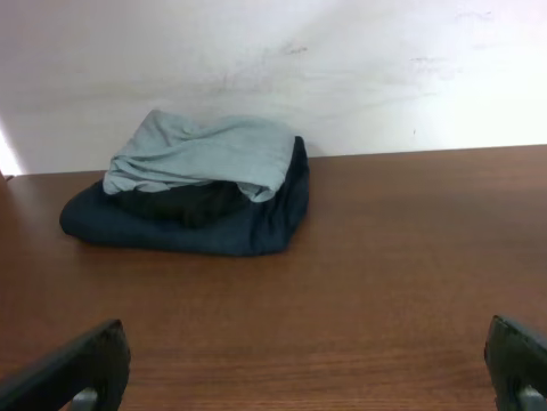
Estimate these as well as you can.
**Could you tell me how far apart the surface at column 310, row 372 and the surface at column 166, row 285 really are?
[A] 24 millimetres [B] 179 millimetres [C] 91 millimetres [D] 47 millimetres**
B

**For this image, determine the depth of the surface at column 466, row 347.
[A] 63 millimetres [B] 131 millimetres [C] 30 millimetres [D] 270 millimetres**
D

**Report the depth value at the surface at column 310, row 372.
[A] 535 millimetres [B] 273 millimetres [C] 2052 millimetres [D] 1048 millimetres**
B

**What is the distance between the camera and the surface at column 166, row 285?
[A] 384 millimetres [B] 80 millimetres [C] 175 millimetres [D] 37 millimetres**
A

